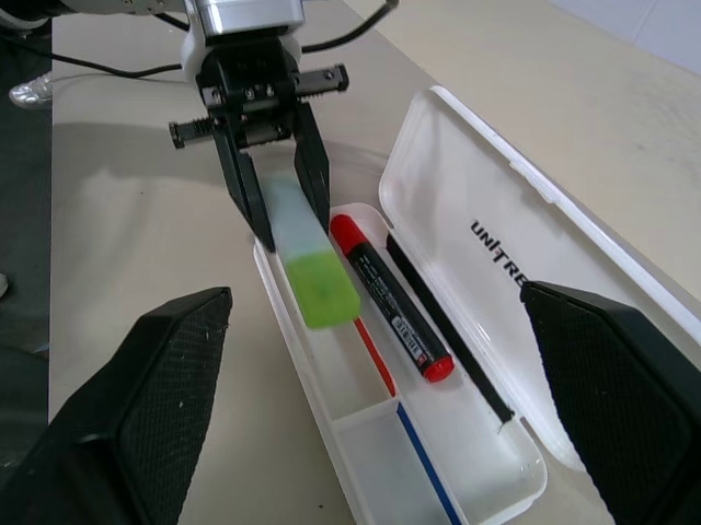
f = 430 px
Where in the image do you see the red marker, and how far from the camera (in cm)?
x=390, y=298, 24.5 cm
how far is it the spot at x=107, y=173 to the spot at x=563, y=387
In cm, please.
33.3 cm.
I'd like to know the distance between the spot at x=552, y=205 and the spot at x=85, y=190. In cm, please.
30.0 cm.
